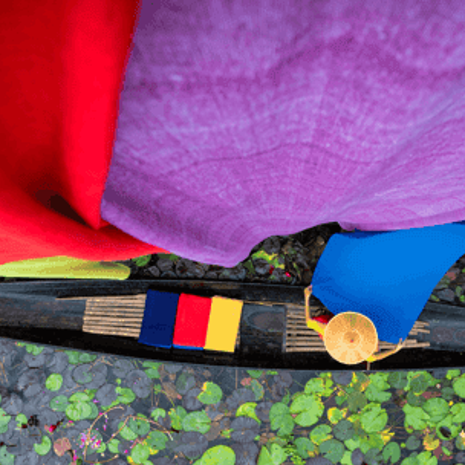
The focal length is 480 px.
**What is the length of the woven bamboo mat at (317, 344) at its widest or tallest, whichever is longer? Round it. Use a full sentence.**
The longest visible dimension of the woven bamboo mat at (317, 344) is 1.2 m.

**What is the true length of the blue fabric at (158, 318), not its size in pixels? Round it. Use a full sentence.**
At its longest, the blue fabric at (158, 318) measures roughly 0.4 m.

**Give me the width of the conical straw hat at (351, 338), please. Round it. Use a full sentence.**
The conical straw hat at (351, 338) is roughly 0.4 m across.

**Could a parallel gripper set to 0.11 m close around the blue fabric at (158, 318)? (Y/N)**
N.

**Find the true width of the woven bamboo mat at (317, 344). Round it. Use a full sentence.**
Side to side, the width of the woven bamboo mat at (317, 344) is about 0.3 m.

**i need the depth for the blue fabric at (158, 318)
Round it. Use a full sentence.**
From where the picture was taken, the blue fabric at (158, 318) is about 3.9 m away.

